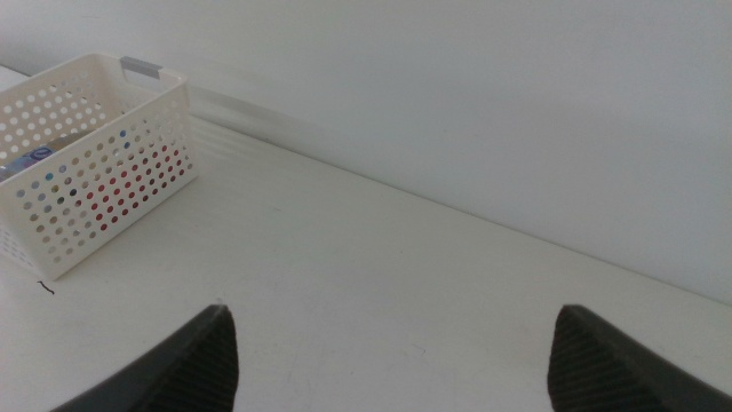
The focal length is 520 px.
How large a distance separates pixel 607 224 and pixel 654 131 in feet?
0.414

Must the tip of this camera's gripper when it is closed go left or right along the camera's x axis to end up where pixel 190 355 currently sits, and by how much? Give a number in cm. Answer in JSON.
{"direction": "left", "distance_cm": 3.8}

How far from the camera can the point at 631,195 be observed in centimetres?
53.7

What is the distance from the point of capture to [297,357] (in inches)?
19.98

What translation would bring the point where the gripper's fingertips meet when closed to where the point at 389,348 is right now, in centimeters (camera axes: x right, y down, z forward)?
(1.7, 11.1, 39.7)

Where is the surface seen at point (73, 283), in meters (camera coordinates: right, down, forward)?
(-0.322, 0.086, 0.573)

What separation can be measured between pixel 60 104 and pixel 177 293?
1.057ft

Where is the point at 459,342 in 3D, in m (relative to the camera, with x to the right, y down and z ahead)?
(0.094, 0.138, 0.521)

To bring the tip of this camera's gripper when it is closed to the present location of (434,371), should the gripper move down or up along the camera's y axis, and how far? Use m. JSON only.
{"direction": "down", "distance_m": 0.127}

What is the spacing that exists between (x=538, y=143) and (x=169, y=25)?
0.539 meters

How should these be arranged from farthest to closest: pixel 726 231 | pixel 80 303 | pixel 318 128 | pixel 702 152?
pixel 318 128 > pixel 80 303 > pixel 726 231 > pixel 702 152

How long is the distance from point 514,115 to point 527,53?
2.79 inches

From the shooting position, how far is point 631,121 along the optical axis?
0.492 metres

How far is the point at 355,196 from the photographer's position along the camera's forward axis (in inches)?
27.18

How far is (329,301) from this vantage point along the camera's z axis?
0.560 meters

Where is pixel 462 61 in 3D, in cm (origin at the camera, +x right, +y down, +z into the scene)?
(10.2, -15.1, 54.5)

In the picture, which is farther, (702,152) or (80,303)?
(80,303)

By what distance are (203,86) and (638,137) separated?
1.987 ft

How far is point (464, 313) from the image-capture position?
1.804ft

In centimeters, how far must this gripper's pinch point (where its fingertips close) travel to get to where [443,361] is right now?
41.0

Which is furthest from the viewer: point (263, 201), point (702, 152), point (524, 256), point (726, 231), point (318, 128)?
point (318, 128)

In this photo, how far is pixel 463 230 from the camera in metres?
0.644

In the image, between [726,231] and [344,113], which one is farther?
[344,113]

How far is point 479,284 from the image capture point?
58.0 cm

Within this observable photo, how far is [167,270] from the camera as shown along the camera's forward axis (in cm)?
58.9

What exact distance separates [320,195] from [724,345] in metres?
0.477

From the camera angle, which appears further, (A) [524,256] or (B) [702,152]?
(A) [524,256]
